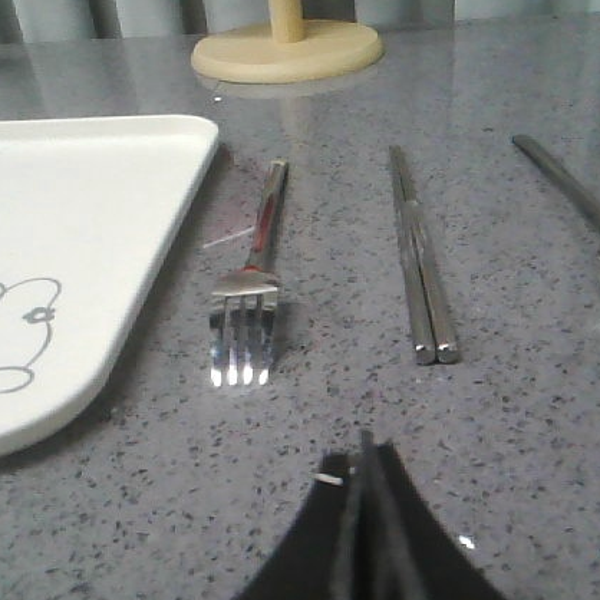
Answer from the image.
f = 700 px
**Please tell me the depth of the fork located at (251, 279) as seen from the camera. I need it in cm. Format: JSON**
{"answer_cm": 24.9}

**what's the side-to-side gap from the fingers to the fork located at (251, 279)
I need it in cm. Format: JSON Count right as positive.**
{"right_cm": -3.9}

